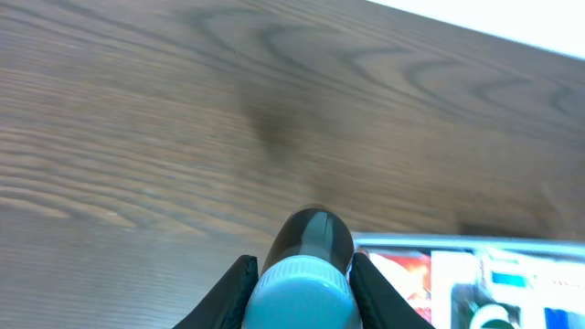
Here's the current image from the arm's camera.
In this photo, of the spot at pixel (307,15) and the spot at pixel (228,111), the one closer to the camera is the spot at pixel (228,111).
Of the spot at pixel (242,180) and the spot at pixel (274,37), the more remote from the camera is the spot at pixel (274,37).
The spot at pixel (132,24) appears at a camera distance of 34.9 cm.
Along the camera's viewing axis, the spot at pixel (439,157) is 38.7 cm out.
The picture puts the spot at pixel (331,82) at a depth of 38.2 cm.
